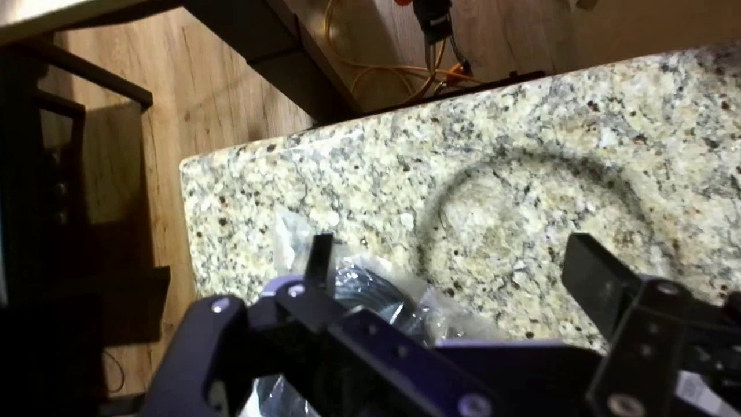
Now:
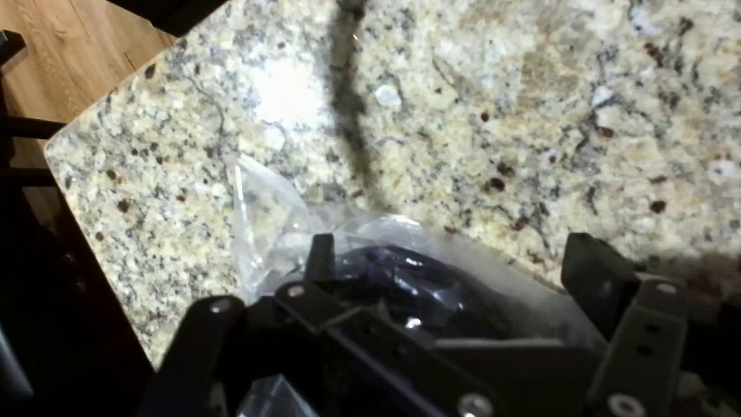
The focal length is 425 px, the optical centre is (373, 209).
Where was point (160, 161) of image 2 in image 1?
[257, 203]
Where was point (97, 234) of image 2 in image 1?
[198, 232]
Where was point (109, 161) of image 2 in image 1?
[223, 191]
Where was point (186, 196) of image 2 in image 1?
[266, 231]
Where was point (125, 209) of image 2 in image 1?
[223, 224]
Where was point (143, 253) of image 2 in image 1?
[224, 256]
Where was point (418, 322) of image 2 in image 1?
hidden
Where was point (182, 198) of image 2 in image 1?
[263, 231]
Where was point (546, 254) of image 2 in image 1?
hidden
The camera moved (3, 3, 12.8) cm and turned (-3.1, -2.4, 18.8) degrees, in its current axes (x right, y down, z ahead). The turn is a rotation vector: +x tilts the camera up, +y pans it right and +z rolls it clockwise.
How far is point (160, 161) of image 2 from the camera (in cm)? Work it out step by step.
Same point in image 1: (257, 203)
Lens distortion: small
With the camera's turn undone = (257, 203) rotated by (3.1, 2.4, -18.8) degrees = (276, 215)
Disparity in x = 276 - 160 = 116 px
Pixels from centre = 276 - 373 = -97 px
Depth = (focal length · move right - pixels from centre · move ahead) / disparity = (425 · 3 - (-97) · 12.8) / 116 = (1275 - (-1241.6)) / 116 = 2516.6 / 116 = 21.7 cm
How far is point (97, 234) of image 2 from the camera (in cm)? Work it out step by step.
Same point in image 1: (198, 232)
Lens distortion: small
With the camera's turn undone = (198, 232) rotated by (3.1, 2.4, -18.8) degrees = (232, 260)
Disparity in x = 232 - 97 = 135 px
Pixels from centre = 232 - 373 = -141 px
Depth = (focal length · move right - pixels from centre · move ahead) / disparity = (425 · 3 - (-141) · 12.8) / 135 = (1275 - (-1804.8)) / 135 = 3079.8 / 135 = 22.8 cm
